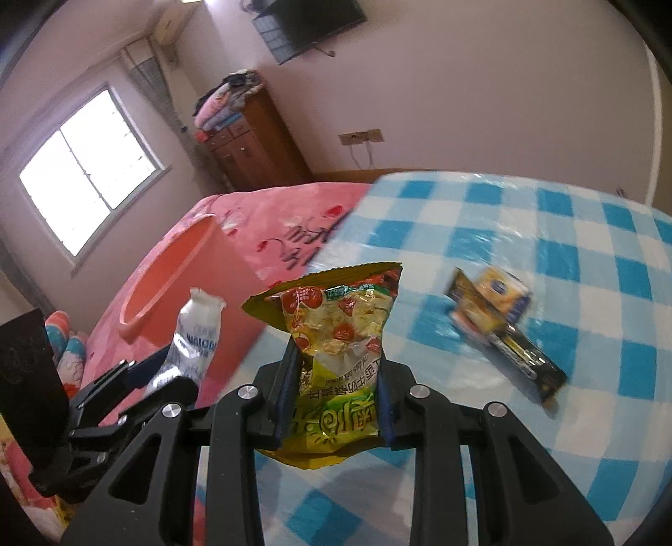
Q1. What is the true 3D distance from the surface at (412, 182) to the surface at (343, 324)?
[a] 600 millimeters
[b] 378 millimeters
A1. [b] 378 millimeters

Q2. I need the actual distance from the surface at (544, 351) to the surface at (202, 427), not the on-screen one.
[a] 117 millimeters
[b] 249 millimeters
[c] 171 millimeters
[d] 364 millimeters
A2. [b] 249 millimeters

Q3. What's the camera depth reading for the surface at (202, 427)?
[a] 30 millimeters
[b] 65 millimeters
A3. [b] 65 millimeters

